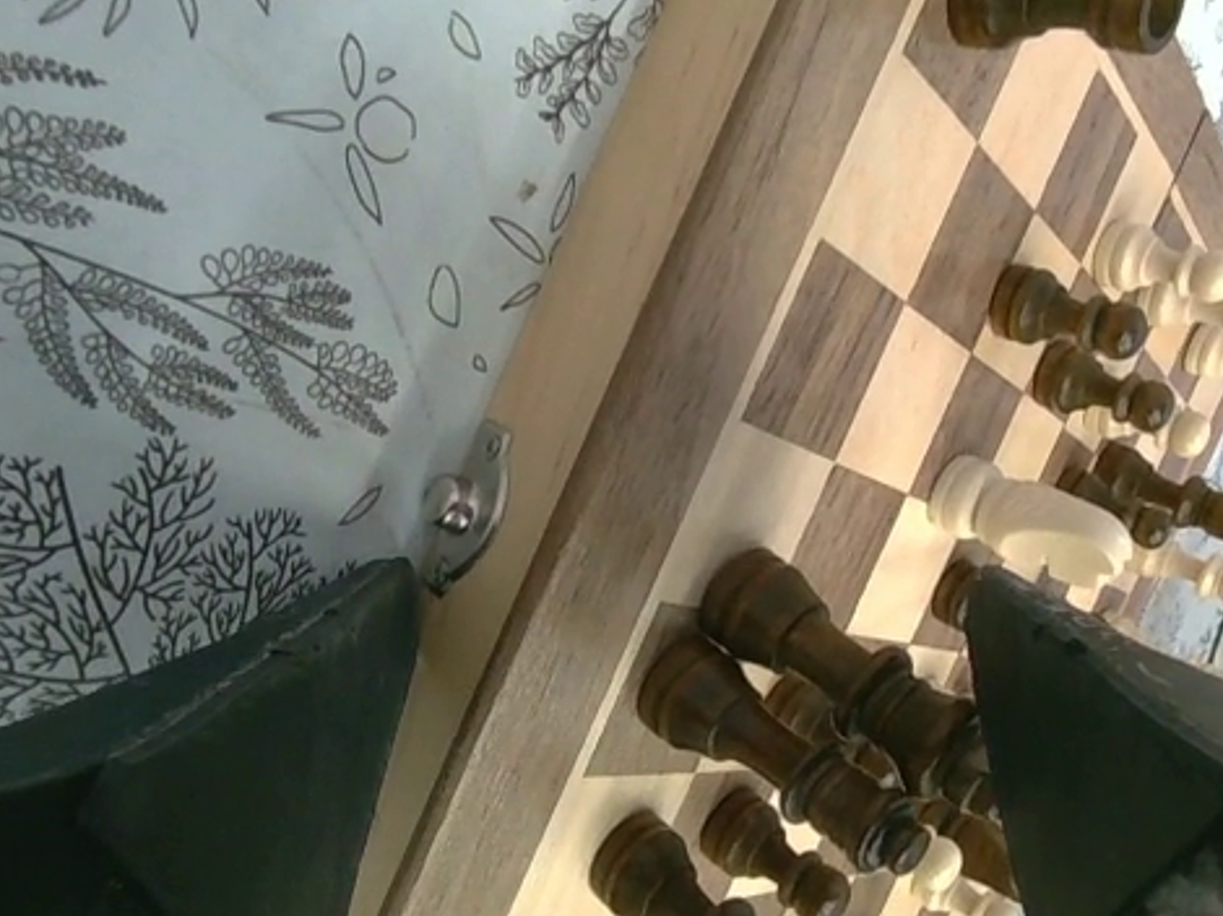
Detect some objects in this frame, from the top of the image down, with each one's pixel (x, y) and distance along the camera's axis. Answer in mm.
1. dark brown chess piece: [1026, 303], 197 mm
2. dark brown chess piece: [1068, 378], 224 mm
3. white chess piece: [1034, 526], 195 mm
4. dark brown chess piece: [1151, 526], 265 mm
5. dark brown chess piece: [758, 605], 163 mm
6. dark brown chess piece: [696, 698], 162 mm
7. dark brown chess piece: [797, 703], 171 mm
8. dark brown chess piece: [984, 854], 257 mm

